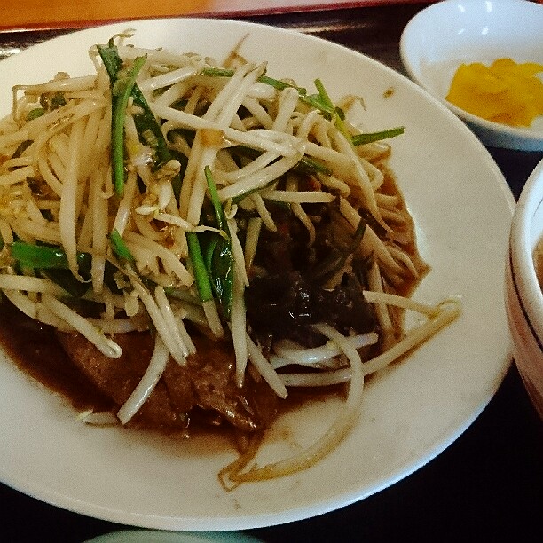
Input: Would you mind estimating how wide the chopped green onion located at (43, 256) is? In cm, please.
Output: 1.0 centimeters
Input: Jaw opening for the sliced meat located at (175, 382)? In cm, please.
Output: 3.9 centimeters
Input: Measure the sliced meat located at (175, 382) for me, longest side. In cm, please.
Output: 8.7 centimeters
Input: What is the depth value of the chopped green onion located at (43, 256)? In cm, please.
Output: 36.1 centimeters
